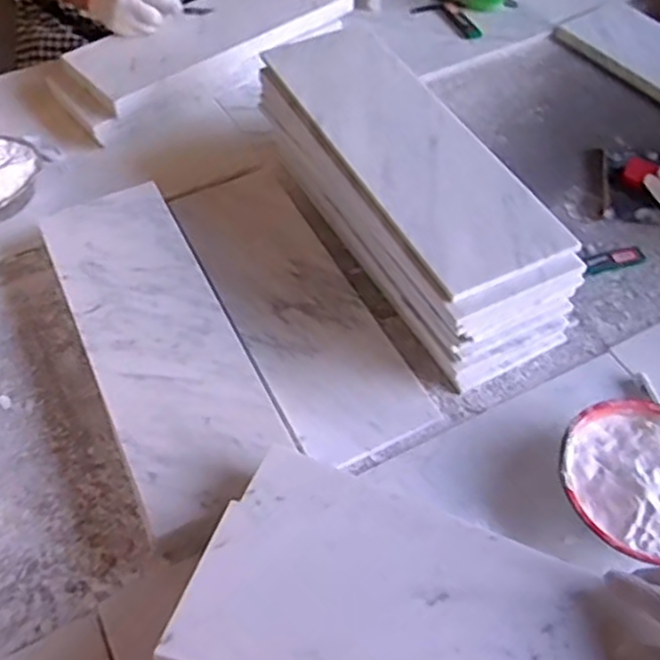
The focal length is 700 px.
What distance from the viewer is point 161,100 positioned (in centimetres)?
102.0

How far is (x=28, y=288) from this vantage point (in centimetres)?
86.9

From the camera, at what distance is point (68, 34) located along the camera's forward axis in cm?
124.4

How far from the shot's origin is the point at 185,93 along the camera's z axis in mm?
1044

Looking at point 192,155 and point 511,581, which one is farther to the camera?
point 192,155

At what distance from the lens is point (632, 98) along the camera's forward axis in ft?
3.584

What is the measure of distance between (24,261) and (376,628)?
650 mm

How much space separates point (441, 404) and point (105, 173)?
59.0 cm

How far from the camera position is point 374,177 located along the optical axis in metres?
0.745

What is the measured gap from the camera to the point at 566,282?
69.7cm

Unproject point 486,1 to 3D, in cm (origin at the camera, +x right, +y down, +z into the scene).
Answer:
(27.5, -58.0, 122.8)

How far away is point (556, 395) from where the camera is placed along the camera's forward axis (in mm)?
771

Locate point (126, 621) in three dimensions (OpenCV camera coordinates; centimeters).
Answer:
(-18.4, 26.4, 63.1)

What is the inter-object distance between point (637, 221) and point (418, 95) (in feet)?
1.152

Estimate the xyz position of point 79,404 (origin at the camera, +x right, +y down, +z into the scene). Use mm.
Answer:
(-284, 84, 790)

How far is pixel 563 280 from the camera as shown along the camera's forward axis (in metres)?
0.686

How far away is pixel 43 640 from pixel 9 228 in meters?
0.529

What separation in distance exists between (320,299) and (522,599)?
0.425 meters

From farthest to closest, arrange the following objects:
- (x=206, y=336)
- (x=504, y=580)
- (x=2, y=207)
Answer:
1. (x=2, y=207)
2. (x=206, y=336)
3. (x=504, y=580)

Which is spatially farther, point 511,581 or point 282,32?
point 282,32

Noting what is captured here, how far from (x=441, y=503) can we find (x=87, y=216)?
547 millimetres

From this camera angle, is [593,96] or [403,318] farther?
[593,96]

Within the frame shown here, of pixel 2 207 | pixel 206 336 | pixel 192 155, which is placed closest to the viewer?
pixel 206 336
